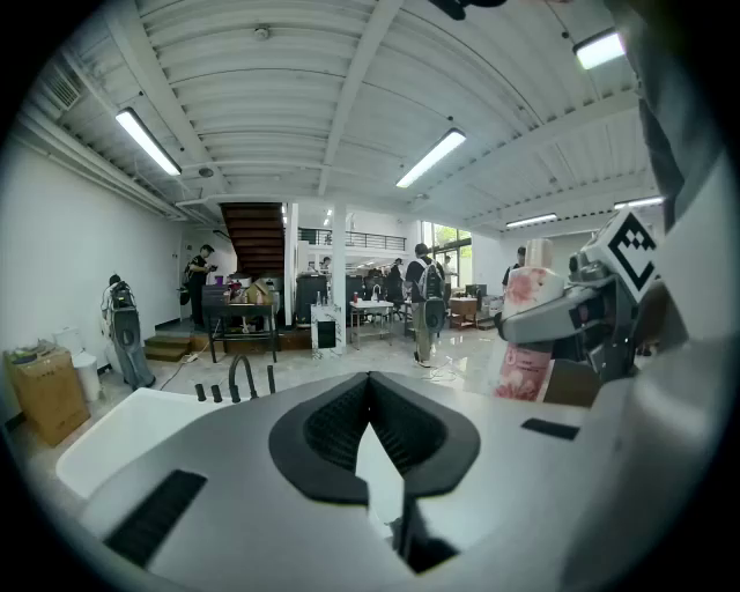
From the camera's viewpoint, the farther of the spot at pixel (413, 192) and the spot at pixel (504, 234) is the spot at pixel (504, 234).
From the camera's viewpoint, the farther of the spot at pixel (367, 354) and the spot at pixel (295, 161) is the spot at pixel (367, 354).
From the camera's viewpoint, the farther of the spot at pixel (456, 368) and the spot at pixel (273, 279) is the spot at pixel (273, 279).
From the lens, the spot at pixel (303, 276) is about 3.1 metres away.
